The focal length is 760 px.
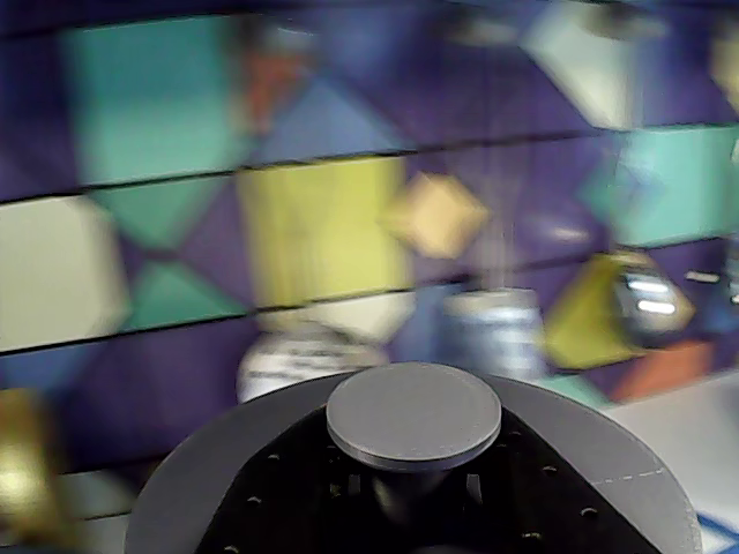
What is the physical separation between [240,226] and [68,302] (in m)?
0.072

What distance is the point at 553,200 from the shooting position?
33.2 centimetres

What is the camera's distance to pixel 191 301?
0.300 m

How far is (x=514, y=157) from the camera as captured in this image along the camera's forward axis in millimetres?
319

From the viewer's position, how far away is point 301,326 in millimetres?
316

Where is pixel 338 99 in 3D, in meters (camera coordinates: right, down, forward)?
(-0.022, -0.067, 0.289)

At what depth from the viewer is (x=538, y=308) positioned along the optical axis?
1.145 feet

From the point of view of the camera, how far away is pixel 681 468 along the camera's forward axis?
0.328 meters

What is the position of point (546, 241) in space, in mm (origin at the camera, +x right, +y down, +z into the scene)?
(67, -14, 338)

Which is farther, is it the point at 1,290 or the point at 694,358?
the point at 694,358

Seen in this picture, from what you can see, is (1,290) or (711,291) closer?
(1,290)

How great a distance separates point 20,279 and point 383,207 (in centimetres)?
14.3

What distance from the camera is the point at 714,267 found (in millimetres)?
372

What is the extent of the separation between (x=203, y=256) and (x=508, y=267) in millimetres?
132

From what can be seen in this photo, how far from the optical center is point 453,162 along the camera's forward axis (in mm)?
312

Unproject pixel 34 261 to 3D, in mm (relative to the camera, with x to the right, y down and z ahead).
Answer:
(-135, -4, 275)

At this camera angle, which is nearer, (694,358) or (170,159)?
(170,159)

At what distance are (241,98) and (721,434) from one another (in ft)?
0.876

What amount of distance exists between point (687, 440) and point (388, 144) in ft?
0.650

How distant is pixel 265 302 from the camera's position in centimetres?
30.9

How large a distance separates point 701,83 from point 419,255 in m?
0.152
